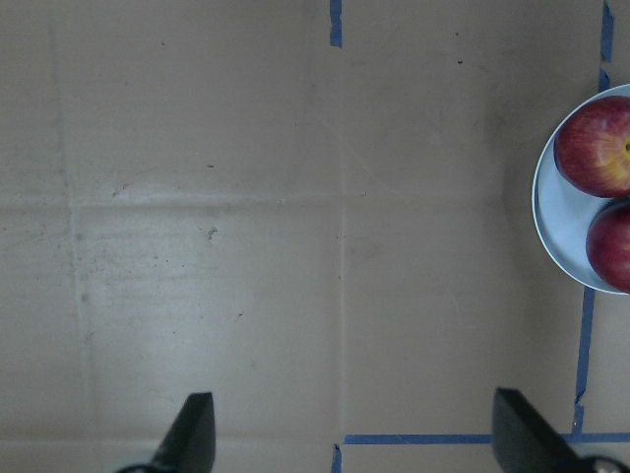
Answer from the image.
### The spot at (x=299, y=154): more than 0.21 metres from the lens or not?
yep

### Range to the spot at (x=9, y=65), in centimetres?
40.2 centimetres

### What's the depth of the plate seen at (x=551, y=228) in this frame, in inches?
16.1 inches

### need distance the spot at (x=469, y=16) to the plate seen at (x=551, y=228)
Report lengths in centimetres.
19.9 centimetres

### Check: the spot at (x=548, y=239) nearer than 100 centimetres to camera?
yep

